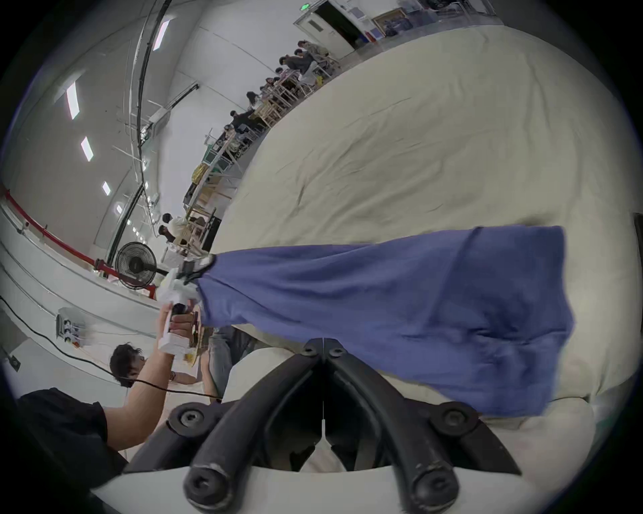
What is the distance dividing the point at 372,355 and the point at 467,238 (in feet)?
0.530

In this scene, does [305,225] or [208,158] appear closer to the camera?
[305,225]

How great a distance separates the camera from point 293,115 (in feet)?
3.374

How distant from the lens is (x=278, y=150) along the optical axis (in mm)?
833

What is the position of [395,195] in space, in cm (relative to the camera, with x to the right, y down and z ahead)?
(11.5, -9.6, 27.2)

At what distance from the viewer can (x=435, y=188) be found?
0.227 metres

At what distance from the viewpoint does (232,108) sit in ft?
19.978

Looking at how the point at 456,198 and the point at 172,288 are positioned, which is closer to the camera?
the point at 456,198

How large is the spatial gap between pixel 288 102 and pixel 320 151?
5449 mm

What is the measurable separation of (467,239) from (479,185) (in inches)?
3.47

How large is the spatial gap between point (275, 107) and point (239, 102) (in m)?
3.540

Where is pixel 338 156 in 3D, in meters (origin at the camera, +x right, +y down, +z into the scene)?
(0.042, -0.251, 0.430)

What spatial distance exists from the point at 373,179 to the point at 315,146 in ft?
1.110

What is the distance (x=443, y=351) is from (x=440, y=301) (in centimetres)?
5.2

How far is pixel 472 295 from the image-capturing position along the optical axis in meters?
0.151

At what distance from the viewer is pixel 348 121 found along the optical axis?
0.470 m

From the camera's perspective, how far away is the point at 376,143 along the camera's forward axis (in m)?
0.350

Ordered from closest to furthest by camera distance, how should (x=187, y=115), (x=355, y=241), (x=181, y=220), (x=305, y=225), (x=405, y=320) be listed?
1. (x=405, y=320)
2. (x=355, y=241)
3. (x=305, y=225)
4. (x=181, y=220)
5. (x=187, y=115)

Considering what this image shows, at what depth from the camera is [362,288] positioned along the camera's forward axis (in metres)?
0.230

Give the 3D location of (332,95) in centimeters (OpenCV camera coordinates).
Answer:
(5.4, -78.0, 70.1)

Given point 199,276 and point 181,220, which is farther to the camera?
point 181,220

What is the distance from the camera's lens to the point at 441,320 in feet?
0.536

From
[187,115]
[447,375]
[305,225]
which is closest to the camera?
[447,375]
